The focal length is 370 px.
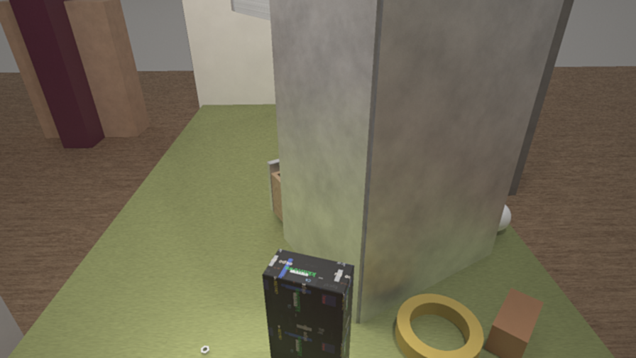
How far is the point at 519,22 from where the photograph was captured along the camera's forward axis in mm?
427

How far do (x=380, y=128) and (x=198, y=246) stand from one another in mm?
433

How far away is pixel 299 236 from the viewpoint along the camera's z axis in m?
0.619

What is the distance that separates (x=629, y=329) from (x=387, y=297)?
1.351 m

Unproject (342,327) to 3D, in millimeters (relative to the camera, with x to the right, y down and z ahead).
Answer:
(24, 145, 367)

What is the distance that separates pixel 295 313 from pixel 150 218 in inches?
18.99

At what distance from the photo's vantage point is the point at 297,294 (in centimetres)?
36.5

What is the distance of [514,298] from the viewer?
1.645 feet

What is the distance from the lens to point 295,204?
598mm

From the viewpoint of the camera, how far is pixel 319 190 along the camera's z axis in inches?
20.17

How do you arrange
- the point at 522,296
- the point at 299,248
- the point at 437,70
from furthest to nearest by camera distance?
the point at 299,248 → the point at 522,296 → the point at 437,70

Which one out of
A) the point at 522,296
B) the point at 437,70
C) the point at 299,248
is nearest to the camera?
the point at 437,70

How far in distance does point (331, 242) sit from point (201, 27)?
101.0 cm

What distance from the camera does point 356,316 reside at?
515 mm

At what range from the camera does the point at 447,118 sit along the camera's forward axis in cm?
43.2

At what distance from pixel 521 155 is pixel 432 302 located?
176.5 centimetres

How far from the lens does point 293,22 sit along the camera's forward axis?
454 mm

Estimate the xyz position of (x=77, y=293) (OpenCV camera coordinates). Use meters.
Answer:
(-0.369, 0.175, 0.574)

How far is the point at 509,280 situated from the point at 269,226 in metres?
0.423

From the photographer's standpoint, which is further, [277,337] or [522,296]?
[522,296]

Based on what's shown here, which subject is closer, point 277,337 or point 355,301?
point 277,337

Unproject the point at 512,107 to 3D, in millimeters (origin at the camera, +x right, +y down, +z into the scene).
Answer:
(257, -94, 493)
